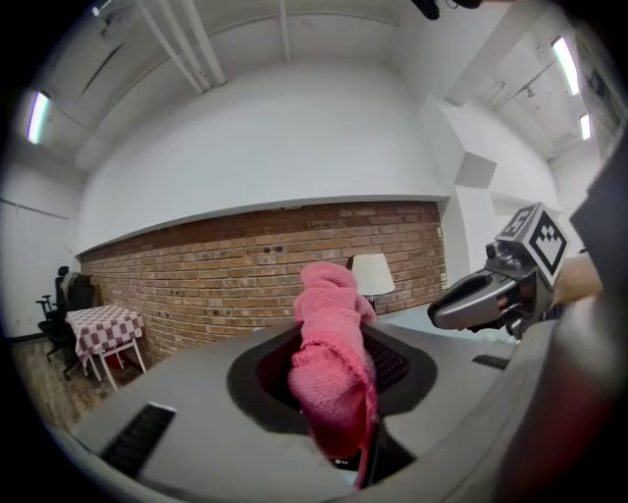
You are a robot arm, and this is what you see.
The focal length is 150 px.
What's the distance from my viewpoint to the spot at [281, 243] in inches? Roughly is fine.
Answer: 31 inches
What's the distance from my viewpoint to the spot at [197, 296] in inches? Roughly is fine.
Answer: 29 inches
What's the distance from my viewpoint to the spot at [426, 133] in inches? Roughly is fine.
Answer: 29 inches
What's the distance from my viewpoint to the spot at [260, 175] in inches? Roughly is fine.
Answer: 27 inches
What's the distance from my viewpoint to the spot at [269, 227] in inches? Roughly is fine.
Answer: 31 inches
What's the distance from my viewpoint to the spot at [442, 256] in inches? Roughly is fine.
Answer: 32 inches
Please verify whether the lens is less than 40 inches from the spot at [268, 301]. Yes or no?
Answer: Yes
